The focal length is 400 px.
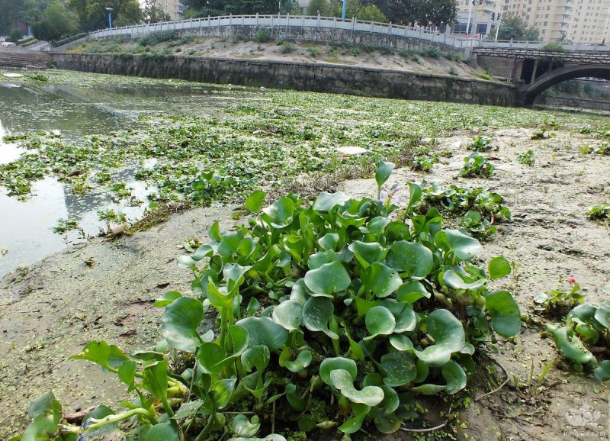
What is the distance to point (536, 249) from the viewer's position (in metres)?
2.02

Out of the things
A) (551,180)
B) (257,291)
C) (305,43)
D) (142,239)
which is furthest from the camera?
(305,43)

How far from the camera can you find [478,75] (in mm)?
24312

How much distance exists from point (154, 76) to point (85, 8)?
3354 centimetres

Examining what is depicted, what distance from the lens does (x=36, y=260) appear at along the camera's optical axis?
225 cm

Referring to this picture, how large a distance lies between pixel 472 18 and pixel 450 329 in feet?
239

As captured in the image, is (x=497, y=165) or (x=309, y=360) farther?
(x=497, y=165)

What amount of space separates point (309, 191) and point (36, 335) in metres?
1.99

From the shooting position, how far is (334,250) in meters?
1.54

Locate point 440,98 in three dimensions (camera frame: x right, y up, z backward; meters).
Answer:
(6.64, 5.97, -19.45)

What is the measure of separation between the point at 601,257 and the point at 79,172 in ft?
13.3

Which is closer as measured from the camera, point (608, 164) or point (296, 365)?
point (296, 365)

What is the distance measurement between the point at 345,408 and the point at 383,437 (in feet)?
0.40

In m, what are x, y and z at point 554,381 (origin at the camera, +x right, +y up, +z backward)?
(0.74, -0.48, -1.18)

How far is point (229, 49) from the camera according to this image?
23.9 meters

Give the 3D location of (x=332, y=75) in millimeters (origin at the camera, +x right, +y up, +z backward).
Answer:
(1342, 7003, -19109)

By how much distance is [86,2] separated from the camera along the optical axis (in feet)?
154

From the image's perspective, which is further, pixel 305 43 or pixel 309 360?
pixel 305 43

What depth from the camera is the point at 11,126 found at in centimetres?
612

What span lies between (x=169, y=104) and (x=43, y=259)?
8153 millimetres

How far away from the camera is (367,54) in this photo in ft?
75.0

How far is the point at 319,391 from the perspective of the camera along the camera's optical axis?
3.71 feet

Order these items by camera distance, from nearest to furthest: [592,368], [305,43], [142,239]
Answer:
[592,368]
[142,239]
[305,43]
